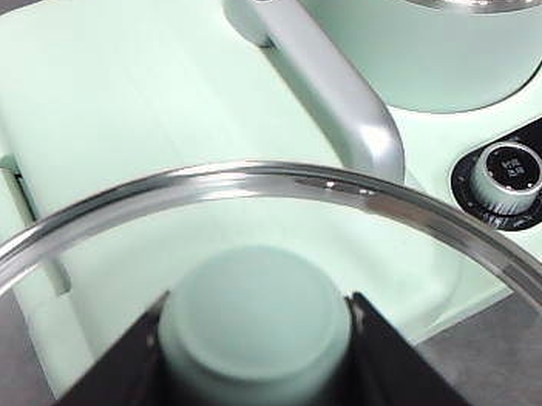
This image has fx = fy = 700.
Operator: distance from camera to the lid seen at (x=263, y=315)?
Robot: 4.2 in.
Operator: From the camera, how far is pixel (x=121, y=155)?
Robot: 13.4 in.
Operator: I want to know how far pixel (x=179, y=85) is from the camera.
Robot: 14.2 in.
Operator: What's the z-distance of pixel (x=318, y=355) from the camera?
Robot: 4.0 in.
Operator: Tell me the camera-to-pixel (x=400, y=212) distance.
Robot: 7.3 in.
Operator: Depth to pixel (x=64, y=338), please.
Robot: 7.0 in.
